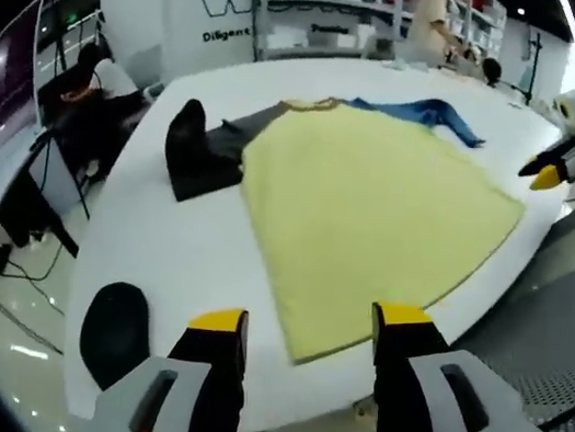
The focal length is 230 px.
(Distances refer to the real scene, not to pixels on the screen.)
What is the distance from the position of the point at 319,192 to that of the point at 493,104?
1052 mm

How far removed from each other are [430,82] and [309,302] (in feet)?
3.348

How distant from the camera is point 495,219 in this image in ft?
0.672

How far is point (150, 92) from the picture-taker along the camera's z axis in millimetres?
1425

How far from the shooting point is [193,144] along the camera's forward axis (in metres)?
0.267

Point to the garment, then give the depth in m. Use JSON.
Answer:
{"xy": [371, 207], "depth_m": 0.231}

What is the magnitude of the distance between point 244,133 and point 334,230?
0.233 meters

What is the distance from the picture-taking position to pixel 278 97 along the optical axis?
19.55 inches

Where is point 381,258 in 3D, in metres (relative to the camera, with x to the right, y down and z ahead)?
(0.081, 0.038, 0.188)

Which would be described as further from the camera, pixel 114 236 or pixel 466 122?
pixel 466 122

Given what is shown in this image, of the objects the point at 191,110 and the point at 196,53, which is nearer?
the point at 191,110

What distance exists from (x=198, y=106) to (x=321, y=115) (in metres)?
0.225

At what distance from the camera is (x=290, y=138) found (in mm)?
335

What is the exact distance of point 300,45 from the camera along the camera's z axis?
1.892m

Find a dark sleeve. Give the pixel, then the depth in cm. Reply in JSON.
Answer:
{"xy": [207, 151], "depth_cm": 28.1}

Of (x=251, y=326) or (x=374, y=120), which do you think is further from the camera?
(x=374, y=120)

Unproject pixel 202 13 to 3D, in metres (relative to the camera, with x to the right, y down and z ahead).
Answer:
(-0.968, -2.099, 1.640)

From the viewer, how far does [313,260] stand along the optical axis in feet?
0.629

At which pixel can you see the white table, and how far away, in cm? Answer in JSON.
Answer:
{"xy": [168, 256], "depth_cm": 20.2}

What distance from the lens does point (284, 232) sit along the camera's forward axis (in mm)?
214
